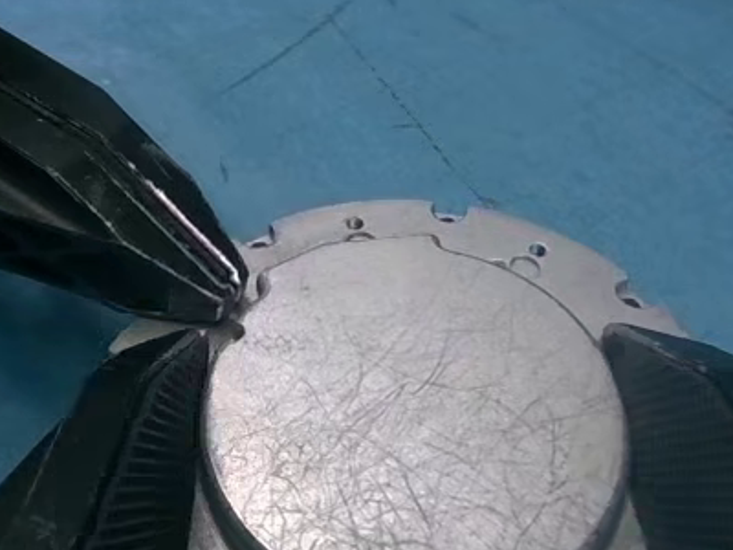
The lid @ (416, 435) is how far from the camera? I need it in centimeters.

Approximately 9.3 cm.

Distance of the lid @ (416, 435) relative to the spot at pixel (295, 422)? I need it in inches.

Looks like 0.6 in.

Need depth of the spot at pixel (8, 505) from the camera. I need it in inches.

Somewhere near 2.5 in.

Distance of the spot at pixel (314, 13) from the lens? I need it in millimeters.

235 mm.

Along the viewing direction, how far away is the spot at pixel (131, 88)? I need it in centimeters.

Approximately 20.2 cm.

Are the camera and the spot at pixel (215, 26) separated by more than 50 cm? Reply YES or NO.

NO

